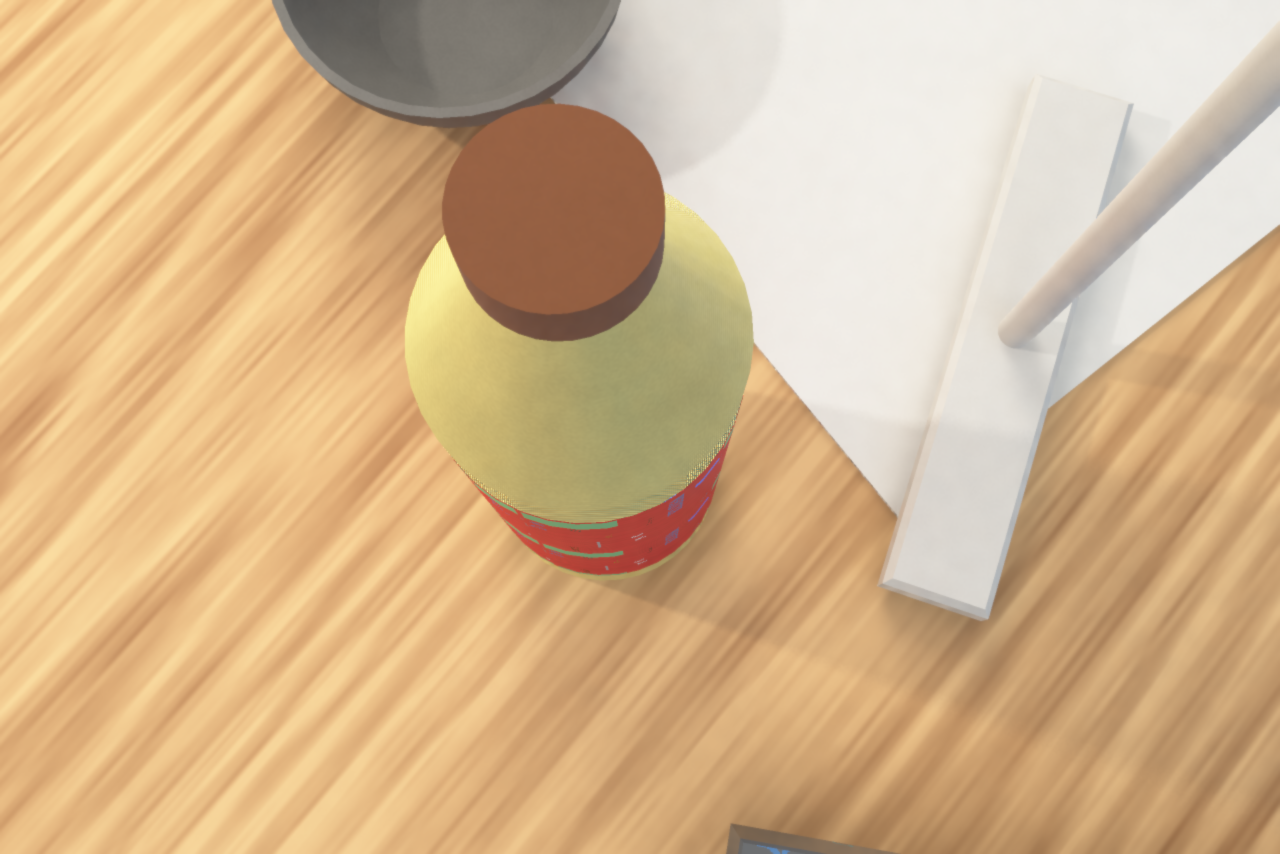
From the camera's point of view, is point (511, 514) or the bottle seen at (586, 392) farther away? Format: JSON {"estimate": "point (511, 514)"}
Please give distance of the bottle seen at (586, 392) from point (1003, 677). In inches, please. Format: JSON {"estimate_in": 8.0}
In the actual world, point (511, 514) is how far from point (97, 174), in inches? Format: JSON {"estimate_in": 8.3}
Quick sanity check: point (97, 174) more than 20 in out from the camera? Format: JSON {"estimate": false}
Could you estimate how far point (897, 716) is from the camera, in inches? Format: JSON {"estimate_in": 13.8}
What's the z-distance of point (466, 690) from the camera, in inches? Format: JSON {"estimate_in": 13.9}
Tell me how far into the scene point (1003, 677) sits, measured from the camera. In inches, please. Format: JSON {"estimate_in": 13.9}
